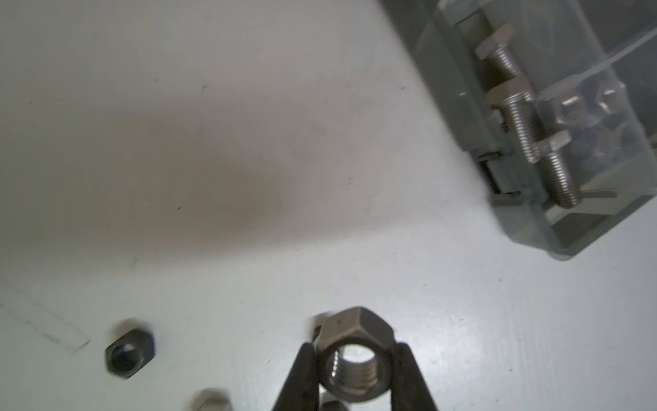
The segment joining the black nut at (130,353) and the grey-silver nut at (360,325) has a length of 170 millimeters.
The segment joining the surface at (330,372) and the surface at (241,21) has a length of 197 millimeters.
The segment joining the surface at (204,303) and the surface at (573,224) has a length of 234 millimeters.
